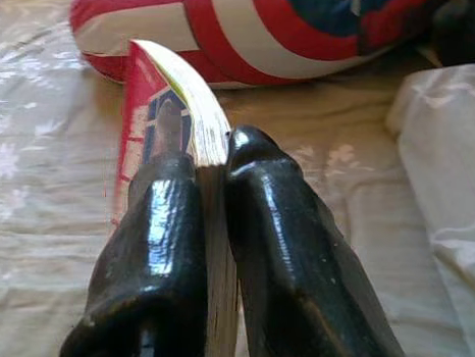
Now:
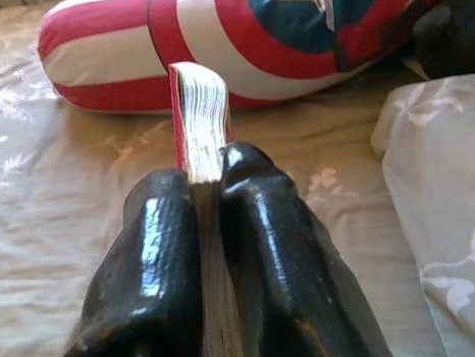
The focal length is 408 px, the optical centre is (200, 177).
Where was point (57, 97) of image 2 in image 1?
[83, 67]
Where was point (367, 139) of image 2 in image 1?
[382, 119]
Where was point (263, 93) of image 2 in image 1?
[287, 72]
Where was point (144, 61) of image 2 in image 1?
[177, 36]
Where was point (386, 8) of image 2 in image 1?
out of view
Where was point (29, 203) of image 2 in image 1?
[63, 166]
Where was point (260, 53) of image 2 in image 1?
[288, 34]
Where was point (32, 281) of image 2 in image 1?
[74, 236]
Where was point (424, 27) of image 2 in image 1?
[443, 16]
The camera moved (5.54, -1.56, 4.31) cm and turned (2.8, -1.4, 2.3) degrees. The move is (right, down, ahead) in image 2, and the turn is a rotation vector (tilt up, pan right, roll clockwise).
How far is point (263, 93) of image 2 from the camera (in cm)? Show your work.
Match in image 1: (287, 72)
Lens distortion: small
Without the rotation = (287, 72) rotated by (-2.8, 1.4, -2.3) degrees = (293, 89)
Disparity in x = 293 - 263 = 30 px
Pixels from centre = 293 - 200 = 93 px
Depth = (focal length * move right - pixels from centre * move ahead) / disparity = (408 * 5.54 - 93 * 4.31) / 30 = (2260.32 - 400.83) / 30 = 1859.49 / 30 = 62.0 cm
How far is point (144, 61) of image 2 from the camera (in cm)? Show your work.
Match in image 1: (177, 36)
Lens distortion: small
Without the rotation = (177, 36) rotated by (-2.8, 1.4, -2.3) degrees = (182, 59)
Disparity in x = 182 - 144 = 38 px
Pixels from centre = 182 - 200 = -18 px
Depth = (focal length * move right - pixels from centre * move ahead) / disparity = (408 * 5.54 - (-18) * 4.31) / 38 = (2260.32 - (-77.58)) / 38 = 2337.9 / 38 = 61.5 cm
